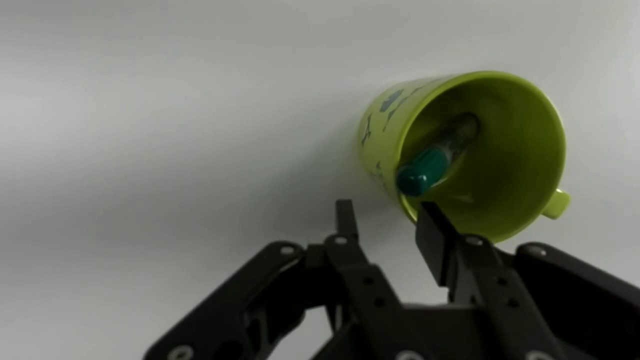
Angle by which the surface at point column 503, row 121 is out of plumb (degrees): 1
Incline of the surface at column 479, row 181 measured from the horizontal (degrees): 87
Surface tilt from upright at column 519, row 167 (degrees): 1
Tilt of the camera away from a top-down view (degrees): 14
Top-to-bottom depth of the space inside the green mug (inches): 3.5
